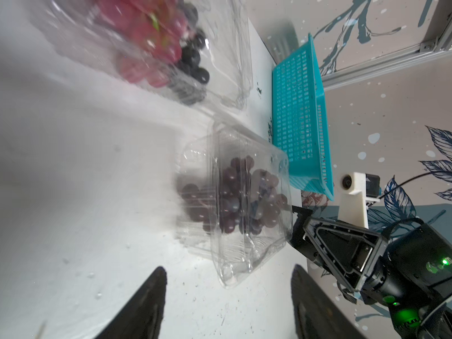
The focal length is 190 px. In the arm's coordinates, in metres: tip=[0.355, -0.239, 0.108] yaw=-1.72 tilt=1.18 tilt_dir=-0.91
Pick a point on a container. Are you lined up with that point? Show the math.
Container: at (175, 46)
Going straight down, the gripper lands at: (122, 256)
Error right in the image ≈ -0.015 m, ignoring height (the point only appears right of the landing spot because of the viewpoint)
Error up in the image ≈ 0.136 m
Image right, in the arm's axes = (cos(yaw), sin(yaw)) = (cos(-1.72), sin(-1.72)) = (-0.149, -0.989)
Image up, in the arm's axes = (-sin(yaw), cos(yaw)) = (0.989, -0.149)
Move = error right × image right + error up × image up = -0.015 × (-0.149, -0.989) + 0.136 × (0.989, -0.149) = (0.137, -0.005) m
Target = tip + move = (0.355, -0.239) + (0.137, -0.005) = (0.492, -0.244) m
Length of the move = √(0.137² + (-0.005)²) = 0.137 m
Lined up (within 0.02 m)? 0.137 ≥ 0.02, so no
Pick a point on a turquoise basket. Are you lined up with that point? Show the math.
Turquoise basket: at (299, 108)
Going straight down, the gripper lands at: (122, 256)
Error right in the image ≈ 0.315 m
Error up in the image ≈ 0.249 m
Image right, in the arm's axes = (cos(yaw), sin(yaw)) = (cos(-1.72), sin(-1.72)) = (-0.149, -0.989)
Image up, in the arm's axes = (-sin(yaw), cos(yaw)) = (0.989, -0.149)
Move = error right × image right + error up × image up = 0.315 × (-0.149, -0.989) + 0.249 × (0.989, -0.149) = (0.199, -0.349) m
Target = tip + move = (0.355, -0.239) + (0.199, -0.349) = (0.554, -0.588) m
Length of the move = √(0.199² + (-0.349)²) = 0.402 m
Lined up (within 0.02 m)? 0.402 ≥ 0.02, so no
